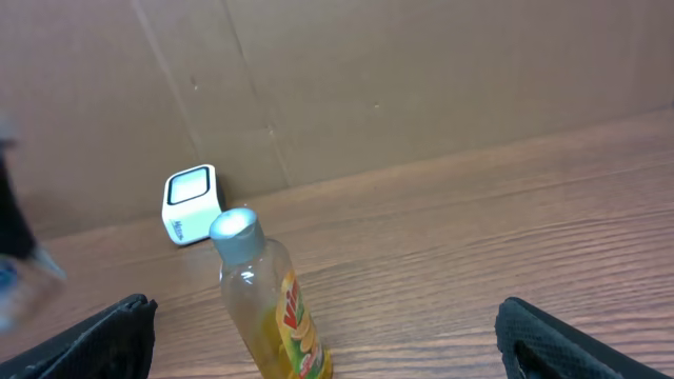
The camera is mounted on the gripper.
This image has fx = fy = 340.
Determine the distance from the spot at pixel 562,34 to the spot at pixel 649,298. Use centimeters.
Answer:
~41.2 cm.
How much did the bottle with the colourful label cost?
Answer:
Can't tell from the photo
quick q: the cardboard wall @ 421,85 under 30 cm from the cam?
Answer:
No.
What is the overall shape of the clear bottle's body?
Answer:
Roughly cylindrical
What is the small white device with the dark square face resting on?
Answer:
The small white device is resting on the wood-grain surface.
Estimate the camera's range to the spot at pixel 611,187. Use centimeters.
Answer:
~40.7 cm.
